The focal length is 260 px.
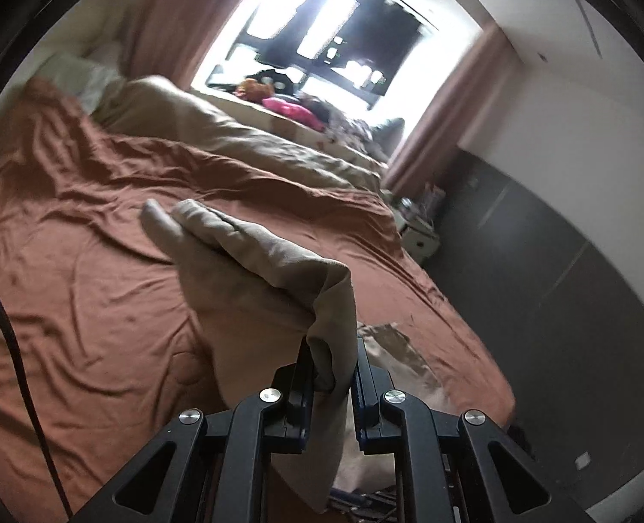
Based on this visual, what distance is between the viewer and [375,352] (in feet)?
1.587

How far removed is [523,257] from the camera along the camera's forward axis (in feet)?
4.306

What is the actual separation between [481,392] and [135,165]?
1.209 meters

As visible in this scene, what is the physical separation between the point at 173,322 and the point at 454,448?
404 mm

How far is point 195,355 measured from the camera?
32.9 centimetres

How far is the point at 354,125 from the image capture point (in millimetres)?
1793

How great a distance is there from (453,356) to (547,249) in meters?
1.179

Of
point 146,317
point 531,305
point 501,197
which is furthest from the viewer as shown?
point 501,197

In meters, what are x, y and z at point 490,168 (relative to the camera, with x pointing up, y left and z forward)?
(0.721, -1.257, 1.607)

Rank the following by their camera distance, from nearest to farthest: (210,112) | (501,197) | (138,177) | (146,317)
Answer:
(146,317) < (138,177) < (210,112) < (501,197)

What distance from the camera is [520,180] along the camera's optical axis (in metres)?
1.393

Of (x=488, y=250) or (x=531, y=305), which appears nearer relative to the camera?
(x=531, y=305)

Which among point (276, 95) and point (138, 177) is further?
point (276, 95)

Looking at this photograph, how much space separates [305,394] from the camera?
7.8 centimetres

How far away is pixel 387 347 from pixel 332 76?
223.0 centimetres

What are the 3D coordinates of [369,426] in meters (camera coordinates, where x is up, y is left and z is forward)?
(-0.048, -0.014, 0.065)

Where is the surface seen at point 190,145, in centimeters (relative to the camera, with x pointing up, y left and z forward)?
(45.8, 51.2, 86.9)

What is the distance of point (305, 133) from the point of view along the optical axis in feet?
5.205

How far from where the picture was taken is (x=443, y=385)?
0.539m

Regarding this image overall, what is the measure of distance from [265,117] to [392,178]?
98.1 centimetres

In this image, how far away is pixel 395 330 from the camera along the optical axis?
0.546 meters

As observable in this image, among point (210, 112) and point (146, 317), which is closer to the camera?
point (146, 317)

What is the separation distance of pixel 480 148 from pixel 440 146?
381 millimetres
